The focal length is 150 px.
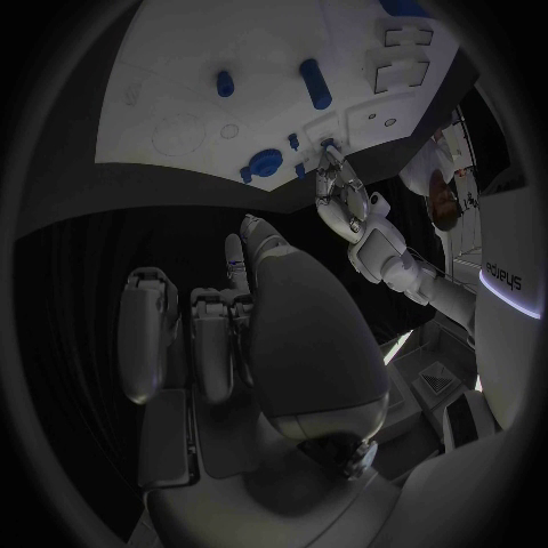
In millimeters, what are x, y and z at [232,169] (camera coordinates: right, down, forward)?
(-69, -154, 252)

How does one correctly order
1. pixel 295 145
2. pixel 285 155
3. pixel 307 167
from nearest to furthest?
pixel 295 145 → pixel 285 155 → pixel 307 167

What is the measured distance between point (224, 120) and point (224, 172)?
0.386 feet

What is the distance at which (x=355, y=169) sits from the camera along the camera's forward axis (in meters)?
0.395

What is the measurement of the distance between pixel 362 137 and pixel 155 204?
425 millimetres

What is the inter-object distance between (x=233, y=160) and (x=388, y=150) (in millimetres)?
385

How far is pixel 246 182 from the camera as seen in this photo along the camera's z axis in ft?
0.880

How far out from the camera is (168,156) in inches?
6.07

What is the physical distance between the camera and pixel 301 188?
0.493m

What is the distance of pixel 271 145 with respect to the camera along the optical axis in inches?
8.55

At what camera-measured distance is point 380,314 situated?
105.2cm

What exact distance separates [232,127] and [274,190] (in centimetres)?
29.0

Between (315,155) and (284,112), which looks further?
(315,155)

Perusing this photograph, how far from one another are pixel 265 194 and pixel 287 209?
1.063ft

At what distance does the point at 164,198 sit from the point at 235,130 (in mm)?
184

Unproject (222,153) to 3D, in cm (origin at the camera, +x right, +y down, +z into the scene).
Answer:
(-7.3, -14.7, 19.8)

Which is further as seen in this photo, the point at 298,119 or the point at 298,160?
the point at 298,160

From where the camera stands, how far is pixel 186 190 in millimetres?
258

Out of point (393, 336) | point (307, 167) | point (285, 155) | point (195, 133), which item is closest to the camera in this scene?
point (195, 133)

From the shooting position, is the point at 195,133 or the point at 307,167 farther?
the point at 307,167

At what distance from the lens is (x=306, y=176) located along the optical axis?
1.277ft

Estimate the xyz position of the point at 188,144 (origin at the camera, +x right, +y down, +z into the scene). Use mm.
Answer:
(-103, -133, 152)

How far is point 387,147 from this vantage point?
26.3 cm
